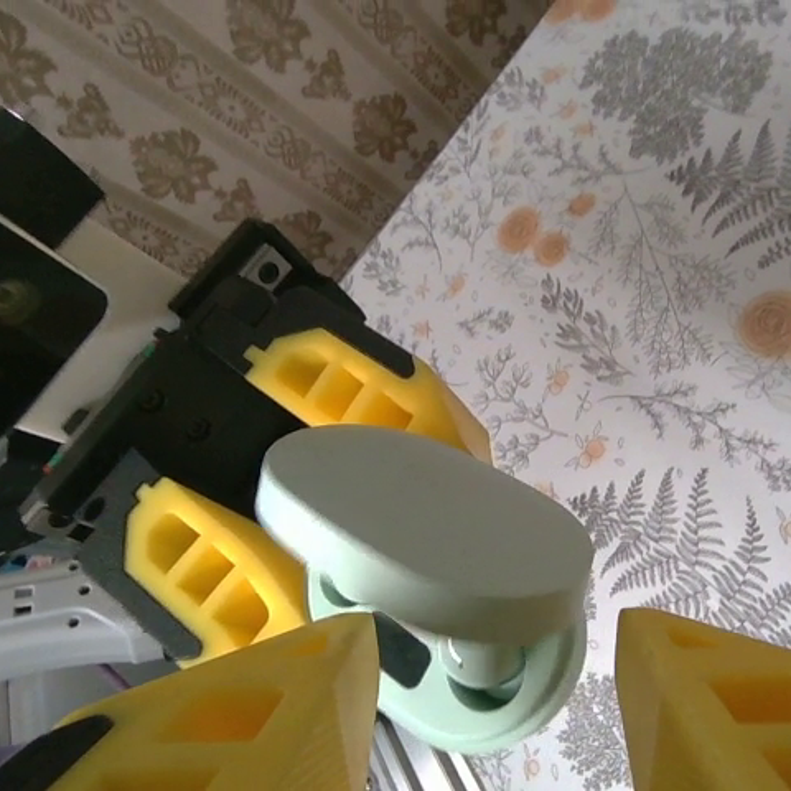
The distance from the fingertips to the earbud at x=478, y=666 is 12 millimeters.
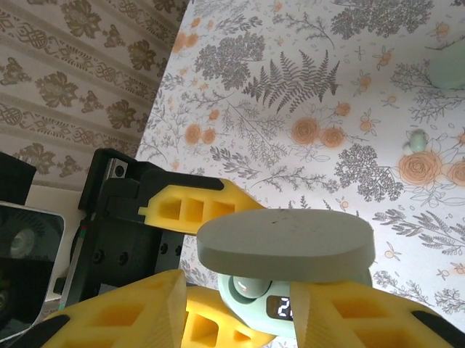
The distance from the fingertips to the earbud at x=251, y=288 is 18 millimeters.
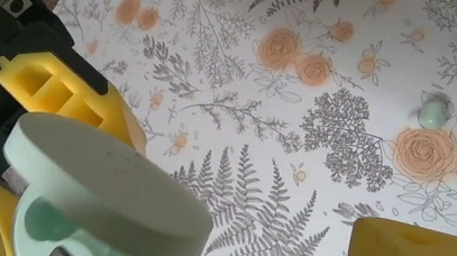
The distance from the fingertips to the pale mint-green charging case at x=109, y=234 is 15 millimeters.
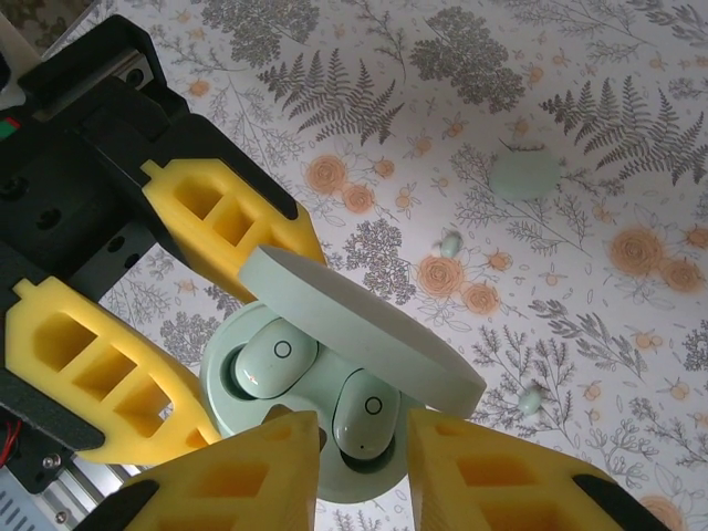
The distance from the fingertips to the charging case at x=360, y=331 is 26 millimeters.
